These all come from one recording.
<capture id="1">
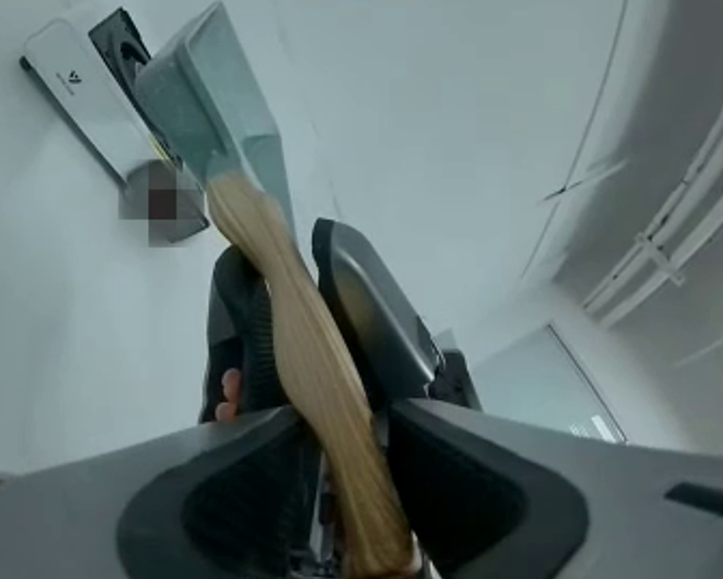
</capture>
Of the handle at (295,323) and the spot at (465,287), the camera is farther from the spot at (465,287).
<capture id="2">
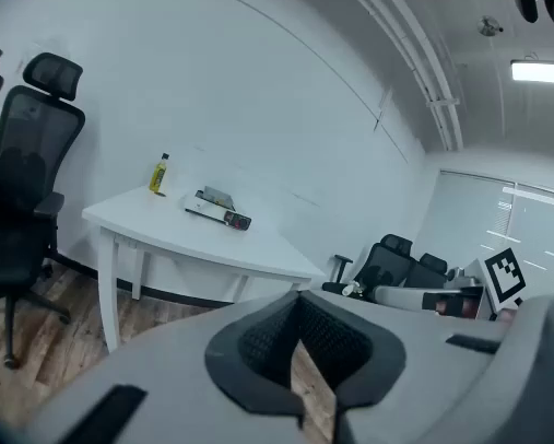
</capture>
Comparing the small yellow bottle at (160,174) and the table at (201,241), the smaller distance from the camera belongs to the table.
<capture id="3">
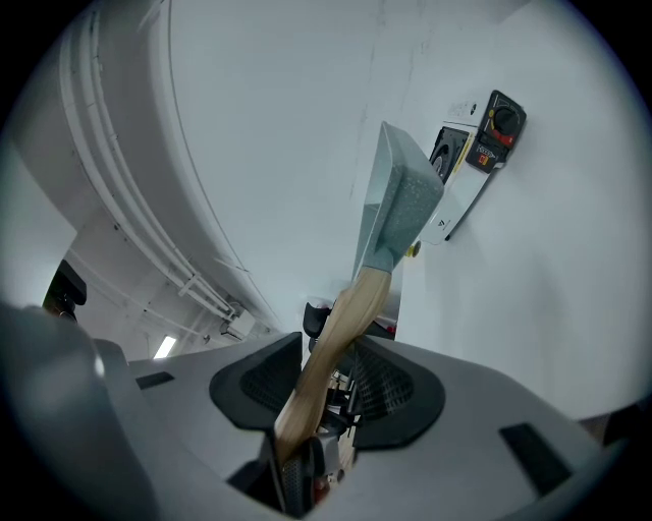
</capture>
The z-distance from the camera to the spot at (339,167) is 54.6 centimeters.
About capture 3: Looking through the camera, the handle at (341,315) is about 10.0 centimeters away.
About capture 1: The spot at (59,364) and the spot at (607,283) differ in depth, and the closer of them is the spot at (59,364).
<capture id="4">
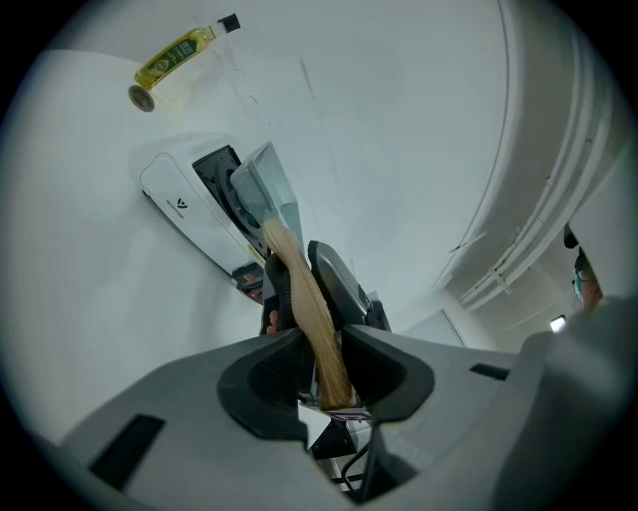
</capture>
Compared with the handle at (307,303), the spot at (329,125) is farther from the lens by 22.7 centimeters.
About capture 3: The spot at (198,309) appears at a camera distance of 297.3 centimeters.
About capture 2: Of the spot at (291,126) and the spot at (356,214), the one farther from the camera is the spot at (356,214).
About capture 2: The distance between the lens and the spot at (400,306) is 13.8 centimeters.
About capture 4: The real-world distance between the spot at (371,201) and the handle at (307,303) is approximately 54.2 centimeters.
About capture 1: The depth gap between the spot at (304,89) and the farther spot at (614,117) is 56.8 centimeters.
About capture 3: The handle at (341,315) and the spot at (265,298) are 267.5 centimeters apart.
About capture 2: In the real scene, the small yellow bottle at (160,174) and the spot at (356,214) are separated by 169.0 centimeters, point to point.
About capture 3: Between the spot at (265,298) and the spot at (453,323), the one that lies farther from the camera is the spot at (265,298).
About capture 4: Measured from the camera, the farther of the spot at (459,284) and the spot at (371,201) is the spot at (459,284).
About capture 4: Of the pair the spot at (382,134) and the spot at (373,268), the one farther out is the spot at (373,268).
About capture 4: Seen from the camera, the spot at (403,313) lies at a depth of 219.0 centimeters.
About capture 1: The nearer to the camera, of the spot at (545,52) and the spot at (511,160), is the spot at (545,52).
